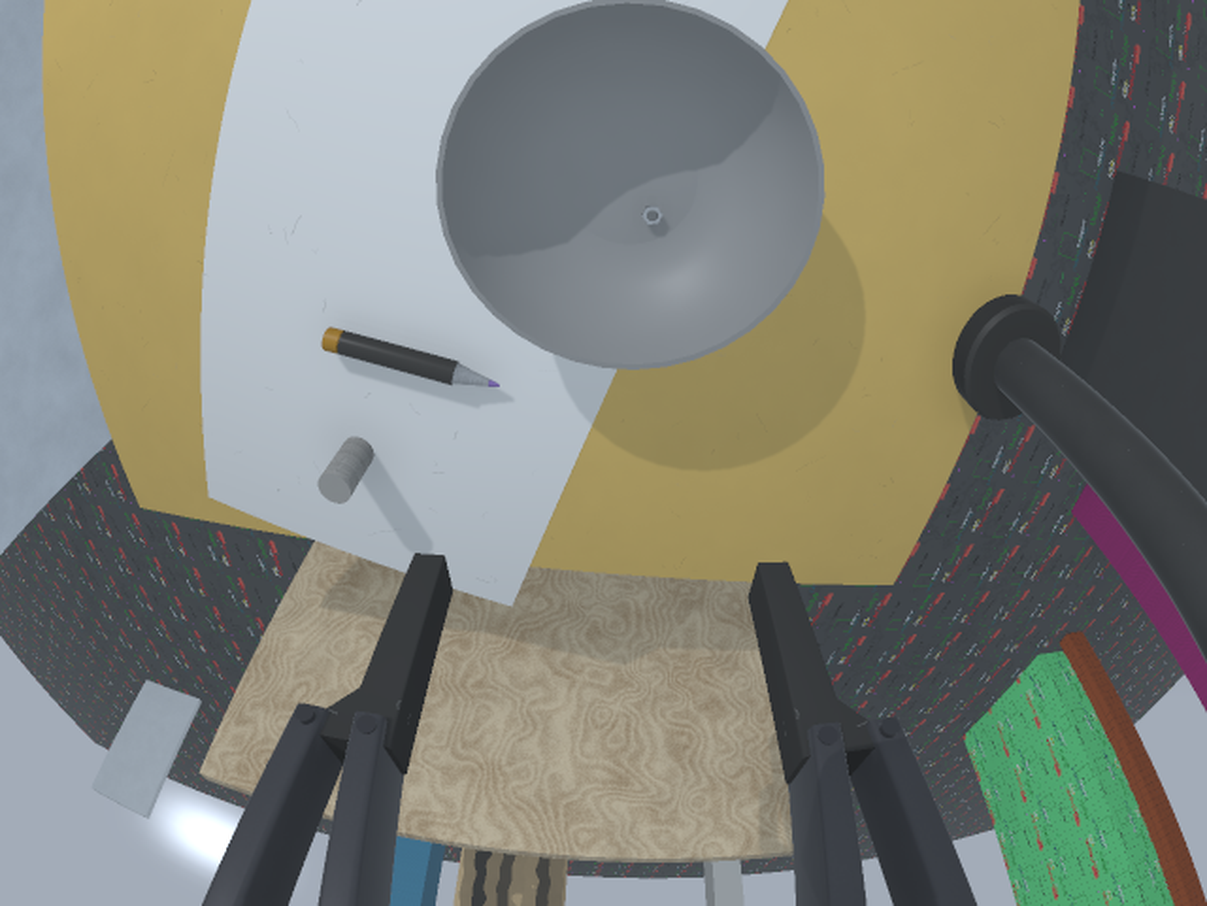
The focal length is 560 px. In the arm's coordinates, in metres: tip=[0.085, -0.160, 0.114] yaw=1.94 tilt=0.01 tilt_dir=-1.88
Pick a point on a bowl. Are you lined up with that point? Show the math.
Bowl: at (619, 150)
Where the gripper would land: (610, 342)
Gap right in the image ≈ 0.002 m
Gap up in the image ≈ 0.098 m
Image right, in the arm's axes = (cos(yaw), sin(yaw)) = (cos(1.94), sin(1.94)) = (-0.361, 0.933)
Image up, in the arm's axes = (-sin(yaw), cos(yaw)) = (-0.933, -0.361)
Move = gap right × image right + gap up × image up = 0.002 × (-0.361, 0.933) + 0.098 × (-0.933, -0.361) = (-0.092, -0.034) m
Target = tip + move = (0.085, -0.160) + (-0.092, -0.034) = (-0.007, -0.194) m
Distance to move = √((-0.092)² + (-0.034)²) = 0.098 m
Lined up (within 0.02 m)? 0.098 ≥ 0.02, so no
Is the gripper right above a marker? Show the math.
Marker: at (402, 359)
Where the gripper would land: (610, 342)
Gap right in the image ≈ -0.127 m
Gap up in the image ≈ -0.023 m
Image right, in the arm's axes = (cos(yaw), sin(yaw)) = (cos(1.94), sin(1.94)) = (-0.361, 0.933)
Image up, in the arm's axes = (-sin(yaw), cos(yaw)) = (-0.933, -0.361)
Move = gap right × image right + gap up × image up = -0.127 × (-0.361, 0.933) + (-0.023) × (-0.933, -0.361) = (0.067, -0.110) m
Target = tip + move = (0.085, -0.160) + (0.067, -0.110) = (0.152, -0.270) m
Distance to move = √(0.067² + (-0.110)²) = 0.129 m
Lined up (within 0.02 m)? 0.129 ≥ 0.02, so no
